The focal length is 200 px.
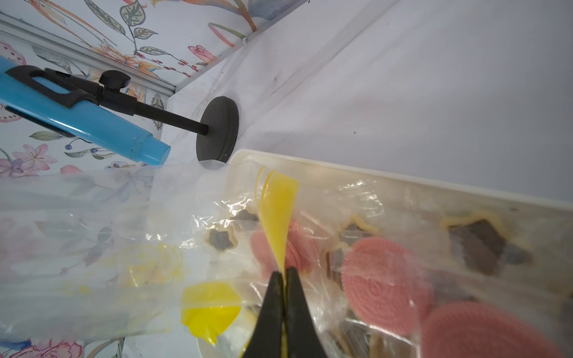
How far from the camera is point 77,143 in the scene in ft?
1.711

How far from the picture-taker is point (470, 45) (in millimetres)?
114

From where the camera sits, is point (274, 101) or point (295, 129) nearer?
point (295, 129)

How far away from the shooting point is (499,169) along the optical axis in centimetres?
9.8

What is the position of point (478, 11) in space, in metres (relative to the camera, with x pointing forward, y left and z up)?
(0.113, -0.113, 0.084)

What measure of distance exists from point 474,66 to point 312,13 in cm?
16.0

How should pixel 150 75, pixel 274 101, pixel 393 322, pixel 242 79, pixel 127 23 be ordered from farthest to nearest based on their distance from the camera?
pixel 150 75, pixel 127 23, pixel 242 79, pixel 274 101, pixel 393 322

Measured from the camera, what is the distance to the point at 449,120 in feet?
0.377

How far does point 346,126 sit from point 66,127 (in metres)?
0.240

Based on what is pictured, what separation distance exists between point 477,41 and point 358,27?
0.276ft

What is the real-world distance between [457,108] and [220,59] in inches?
16.78

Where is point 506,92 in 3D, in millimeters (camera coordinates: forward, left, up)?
(101, -114, 37)

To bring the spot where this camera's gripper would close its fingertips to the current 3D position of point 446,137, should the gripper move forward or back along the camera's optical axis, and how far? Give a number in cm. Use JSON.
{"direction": "forward", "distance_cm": 1.9}

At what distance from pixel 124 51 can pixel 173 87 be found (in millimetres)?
150

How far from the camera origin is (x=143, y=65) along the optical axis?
0.525 m

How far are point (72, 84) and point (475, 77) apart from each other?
311 mm

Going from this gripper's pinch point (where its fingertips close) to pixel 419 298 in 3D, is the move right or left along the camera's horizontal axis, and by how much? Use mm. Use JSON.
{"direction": "right", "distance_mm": 63}

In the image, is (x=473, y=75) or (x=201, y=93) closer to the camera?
(x=473, y=75)

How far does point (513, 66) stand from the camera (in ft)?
0.329

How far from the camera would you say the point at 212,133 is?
1.002ft

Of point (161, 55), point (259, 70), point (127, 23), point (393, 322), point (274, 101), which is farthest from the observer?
point (161, 55)

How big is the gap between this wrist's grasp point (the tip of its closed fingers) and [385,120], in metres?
0.120

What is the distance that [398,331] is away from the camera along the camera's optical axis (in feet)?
0.308

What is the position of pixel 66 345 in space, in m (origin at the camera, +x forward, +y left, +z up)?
(0.535, 0.569, -0.435)

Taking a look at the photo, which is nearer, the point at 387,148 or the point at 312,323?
the point at 312,323

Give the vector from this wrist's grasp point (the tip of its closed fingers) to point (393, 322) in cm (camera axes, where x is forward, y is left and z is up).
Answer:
(0.1, -5.4, -1.7)

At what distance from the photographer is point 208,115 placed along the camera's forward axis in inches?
12.69
